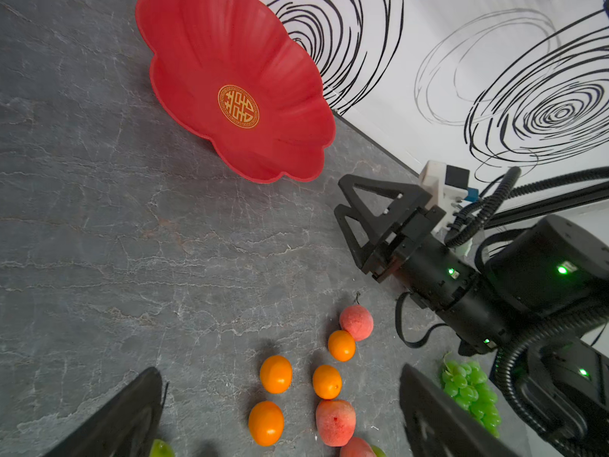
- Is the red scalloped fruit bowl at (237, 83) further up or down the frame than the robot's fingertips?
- In the frame, the red scalloped fruit bowl at (237, 83) appears further up.
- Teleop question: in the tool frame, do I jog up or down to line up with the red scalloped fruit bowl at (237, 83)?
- Shift up.
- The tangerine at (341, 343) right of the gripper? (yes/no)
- Yes.
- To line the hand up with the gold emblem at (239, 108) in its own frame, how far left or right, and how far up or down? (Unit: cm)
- Move 5.6 centimeters left and 7.0 centimeters up.
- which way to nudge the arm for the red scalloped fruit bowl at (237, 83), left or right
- Left, judging by the image.
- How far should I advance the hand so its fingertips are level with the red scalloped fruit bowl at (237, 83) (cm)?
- The red scalloped fruit bowl at (237, 83): 34.3 centimeters.
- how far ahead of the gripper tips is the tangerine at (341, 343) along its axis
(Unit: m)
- That'd be 0.155 meters.
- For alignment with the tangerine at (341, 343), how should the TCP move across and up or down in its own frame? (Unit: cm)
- It's 7.3 centimeters right and 16.4 centimeters down in the gripper's frame.
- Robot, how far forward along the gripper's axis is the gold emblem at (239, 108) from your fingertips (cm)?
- The gold emblem at (239, 108): 31.6 centimeters.
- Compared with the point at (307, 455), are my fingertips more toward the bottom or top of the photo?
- The fingertips are closer to the top edge than the point at (307, 455).
